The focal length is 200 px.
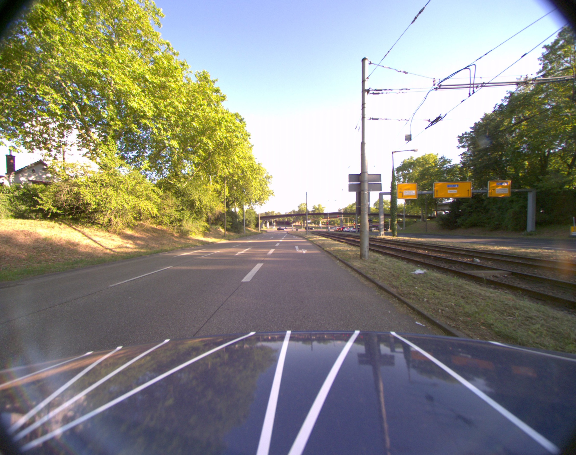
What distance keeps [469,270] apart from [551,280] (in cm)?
181

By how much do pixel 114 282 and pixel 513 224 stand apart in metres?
42.7

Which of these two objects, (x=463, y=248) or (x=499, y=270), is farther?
(x=463, y=248)

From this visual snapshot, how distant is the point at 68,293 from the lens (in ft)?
18.8

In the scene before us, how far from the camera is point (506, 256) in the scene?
996cm

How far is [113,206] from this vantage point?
13.4 m

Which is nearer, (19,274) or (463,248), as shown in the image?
(19,274)

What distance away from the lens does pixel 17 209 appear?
15.1 m

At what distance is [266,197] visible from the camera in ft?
212

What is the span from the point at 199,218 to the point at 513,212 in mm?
43139

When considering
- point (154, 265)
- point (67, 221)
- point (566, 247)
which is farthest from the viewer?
point (67, 221)

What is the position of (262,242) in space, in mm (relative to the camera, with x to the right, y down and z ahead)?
(-3091, 1471, 23807)

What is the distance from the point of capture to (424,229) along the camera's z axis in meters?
47.7

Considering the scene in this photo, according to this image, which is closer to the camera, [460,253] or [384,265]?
[384,265]

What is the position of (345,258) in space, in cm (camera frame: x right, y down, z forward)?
(262, 133, 939)

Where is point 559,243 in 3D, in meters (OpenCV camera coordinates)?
(23.09, 1.15, 17.31)

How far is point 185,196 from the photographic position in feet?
83.1

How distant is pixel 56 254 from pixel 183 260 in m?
6.32

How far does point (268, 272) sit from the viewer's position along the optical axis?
300 inches

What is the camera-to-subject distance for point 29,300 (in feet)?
17.3

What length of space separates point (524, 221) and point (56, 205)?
5231 cm

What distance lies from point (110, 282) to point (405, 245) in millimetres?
18613

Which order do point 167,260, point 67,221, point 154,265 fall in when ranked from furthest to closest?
1. point 67,221
2. point 167,260
3. point 154,265
